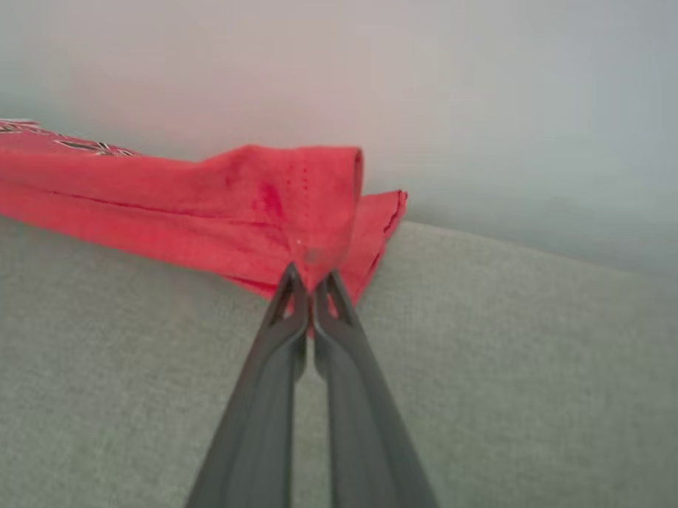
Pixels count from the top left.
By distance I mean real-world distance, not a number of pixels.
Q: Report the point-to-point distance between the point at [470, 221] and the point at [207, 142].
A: Looks like 29.8 centimeters.
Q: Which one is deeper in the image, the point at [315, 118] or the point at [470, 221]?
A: It would be the point at [470, 221].
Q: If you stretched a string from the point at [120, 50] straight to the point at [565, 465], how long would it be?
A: It comes to 44.1 centimeters.
